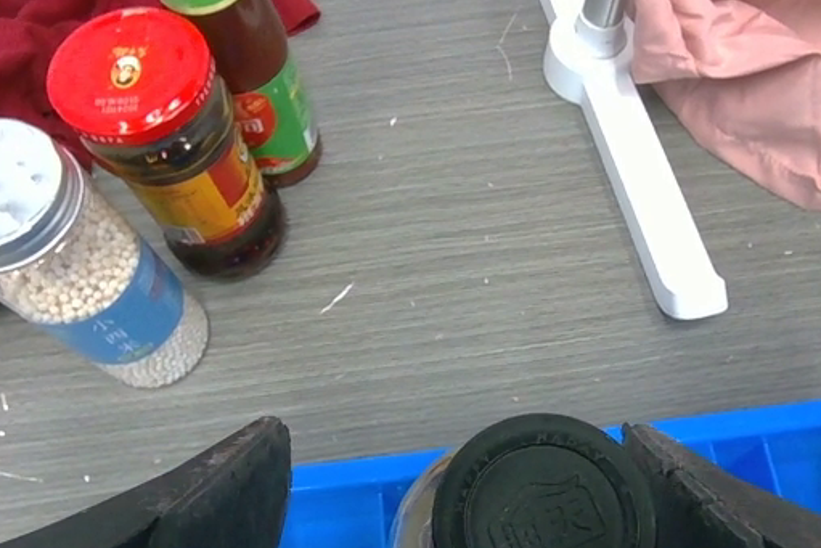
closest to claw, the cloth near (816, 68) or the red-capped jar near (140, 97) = The red-capped jar.
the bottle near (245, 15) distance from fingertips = 252 mm.
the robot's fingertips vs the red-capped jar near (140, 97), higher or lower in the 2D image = Lower.
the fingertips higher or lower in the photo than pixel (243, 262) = Lower.
